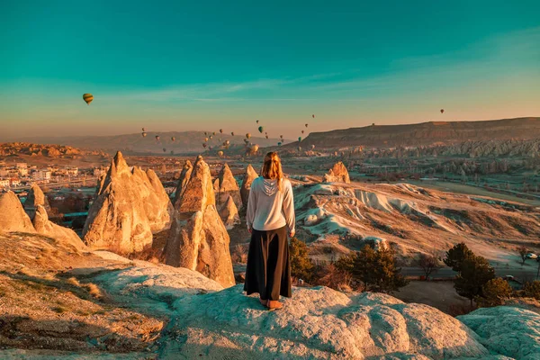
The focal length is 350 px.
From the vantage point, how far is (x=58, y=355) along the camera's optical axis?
4012 millimetres

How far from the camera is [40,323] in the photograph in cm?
455

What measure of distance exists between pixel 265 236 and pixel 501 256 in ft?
105

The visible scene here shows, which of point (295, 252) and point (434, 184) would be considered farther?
point (434, 184)

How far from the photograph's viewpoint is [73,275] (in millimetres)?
7195

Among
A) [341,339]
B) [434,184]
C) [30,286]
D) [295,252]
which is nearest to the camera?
[341,339]

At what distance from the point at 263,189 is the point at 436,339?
3.29 meters

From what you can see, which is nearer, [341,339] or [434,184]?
[341,339]

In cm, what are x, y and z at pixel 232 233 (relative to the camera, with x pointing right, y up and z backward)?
(-313, -449, -2898)

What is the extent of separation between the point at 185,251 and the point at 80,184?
238 ft

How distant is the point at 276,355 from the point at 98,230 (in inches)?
618

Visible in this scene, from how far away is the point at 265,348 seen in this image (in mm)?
4457

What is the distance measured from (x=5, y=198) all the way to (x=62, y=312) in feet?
31.4

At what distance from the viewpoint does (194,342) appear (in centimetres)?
457

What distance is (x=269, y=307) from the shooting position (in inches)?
199

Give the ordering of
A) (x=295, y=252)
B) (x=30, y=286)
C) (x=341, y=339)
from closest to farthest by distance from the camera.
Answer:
1. (x=341, y=339)
2. (x=30, y=286)
3. (x=295, y=252)

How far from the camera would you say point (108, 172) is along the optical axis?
2055cm

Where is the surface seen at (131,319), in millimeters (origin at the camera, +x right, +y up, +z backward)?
(-2063, -2077, -5160)

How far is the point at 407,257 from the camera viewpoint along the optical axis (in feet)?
92.1

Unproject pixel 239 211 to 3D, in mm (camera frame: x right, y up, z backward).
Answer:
(-3062, -3245, -35094)

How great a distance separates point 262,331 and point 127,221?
15.4 m

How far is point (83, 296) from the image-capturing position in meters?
5.94

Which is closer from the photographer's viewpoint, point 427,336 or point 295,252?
point 427,336
